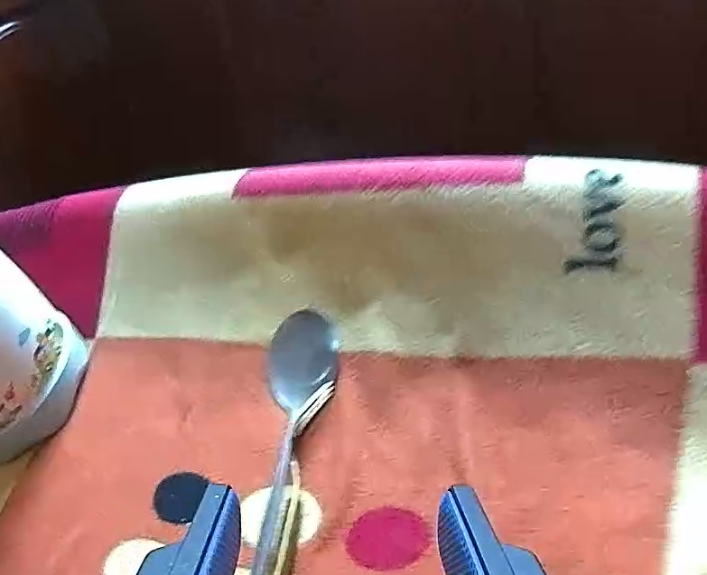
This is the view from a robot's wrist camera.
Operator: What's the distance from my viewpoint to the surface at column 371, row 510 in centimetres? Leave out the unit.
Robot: 21.9
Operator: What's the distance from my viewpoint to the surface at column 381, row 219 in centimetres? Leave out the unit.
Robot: 28.2
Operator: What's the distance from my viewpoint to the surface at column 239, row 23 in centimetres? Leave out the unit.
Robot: 93.6
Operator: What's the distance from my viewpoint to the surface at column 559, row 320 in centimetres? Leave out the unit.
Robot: 24.0
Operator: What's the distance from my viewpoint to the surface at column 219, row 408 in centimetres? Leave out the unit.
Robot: 27.6
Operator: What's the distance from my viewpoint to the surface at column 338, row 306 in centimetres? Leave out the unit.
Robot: 28.5
